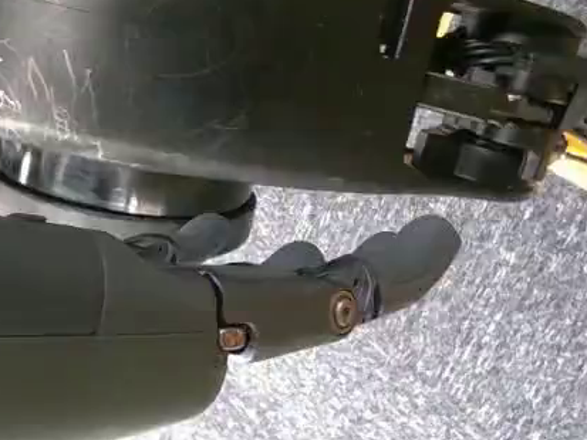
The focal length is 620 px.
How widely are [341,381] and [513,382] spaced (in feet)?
1.005

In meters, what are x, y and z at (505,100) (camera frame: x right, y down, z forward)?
(0.091, -0.052, 0.262)

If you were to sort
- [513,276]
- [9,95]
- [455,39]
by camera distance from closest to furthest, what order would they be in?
1. [9,95]
2. [455,39]
3. [513,276]

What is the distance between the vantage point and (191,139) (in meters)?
0.230

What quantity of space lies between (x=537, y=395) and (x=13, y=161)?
28.07 inches

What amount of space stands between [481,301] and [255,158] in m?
0.647

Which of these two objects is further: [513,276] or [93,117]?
[513,276]

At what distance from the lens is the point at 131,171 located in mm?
240

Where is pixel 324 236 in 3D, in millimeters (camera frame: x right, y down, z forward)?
(50, 25, 999)

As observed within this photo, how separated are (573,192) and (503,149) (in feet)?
1.564

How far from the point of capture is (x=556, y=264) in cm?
73.8

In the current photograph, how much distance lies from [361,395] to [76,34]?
0.874m

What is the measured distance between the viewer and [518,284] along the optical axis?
2.544 ft

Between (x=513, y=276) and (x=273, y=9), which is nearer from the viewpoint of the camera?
(x=273, y=9)

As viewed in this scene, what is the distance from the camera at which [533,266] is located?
0.758 metres

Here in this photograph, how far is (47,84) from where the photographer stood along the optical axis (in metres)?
0.215

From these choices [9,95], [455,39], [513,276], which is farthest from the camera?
[513,276]

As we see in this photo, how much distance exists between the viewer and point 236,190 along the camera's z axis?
10.74 inches

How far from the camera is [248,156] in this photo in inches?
9.45

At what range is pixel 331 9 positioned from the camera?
23.3cm

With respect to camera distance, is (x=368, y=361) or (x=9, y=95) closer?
(x=9, y=95)

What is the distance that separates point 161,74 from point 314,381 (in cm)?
91.2

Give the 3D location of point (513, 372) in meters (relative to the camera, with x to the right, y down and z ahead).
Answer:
(0.278, 0.193, 0.796)
